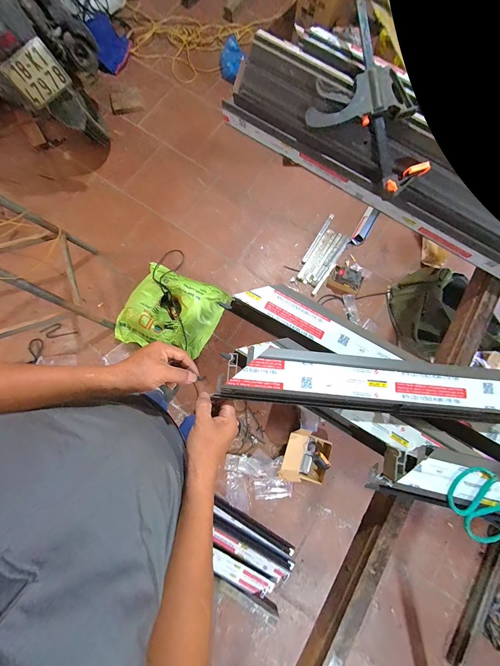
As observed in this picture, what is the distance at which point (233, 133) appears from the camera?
1.56 m

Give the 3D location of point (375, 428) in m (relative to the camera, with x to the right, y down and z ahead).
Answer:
(0.218, 0.164, 0.451)

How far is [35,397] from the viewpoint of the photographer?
332mm

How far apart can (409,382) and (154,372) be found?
0.41 metres

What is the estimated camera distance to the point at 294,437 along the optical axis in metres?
1.17

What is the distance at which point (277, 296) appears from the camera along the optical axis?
1.586ft

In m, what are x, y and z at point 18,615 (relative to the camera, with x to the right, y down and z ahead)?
(-0.139, 0.169, 0.159)

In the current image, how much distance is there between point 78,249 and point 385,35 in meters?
1.92

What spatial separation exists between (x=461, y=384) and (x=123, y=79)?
228.1 centimetres

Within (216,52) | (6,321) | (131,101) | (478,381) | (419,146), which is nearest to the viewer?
(478,381)

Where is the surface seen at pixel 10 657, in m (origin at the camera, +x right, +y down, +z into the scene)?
(-0.131, 0.178, 0.146)

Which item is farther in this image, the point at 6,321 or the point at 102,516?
the point at 6,321

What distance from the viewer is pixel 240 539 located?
45.38 inches

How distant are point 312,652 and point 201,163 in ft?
6.42

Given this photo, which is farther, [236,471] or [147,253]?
[147,253]

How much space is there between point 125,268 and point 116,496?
1.39 m

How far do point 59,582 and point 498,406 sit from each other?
589 millimetres

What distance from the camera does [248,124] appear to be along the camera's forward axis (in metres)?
0.55

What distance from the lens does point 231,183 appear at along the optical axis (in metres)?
1.54

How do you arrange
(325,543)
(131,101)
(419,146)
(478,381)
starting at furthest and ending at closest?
1. (131,101)
2. (325,543)
3. (419,146)
4. (478,381)

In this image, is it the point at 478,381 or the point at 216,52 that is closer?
the point at 478,381

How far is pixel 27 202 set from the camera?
1.27 m

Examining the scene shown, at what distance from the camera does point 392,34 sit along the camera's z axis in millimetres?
1296
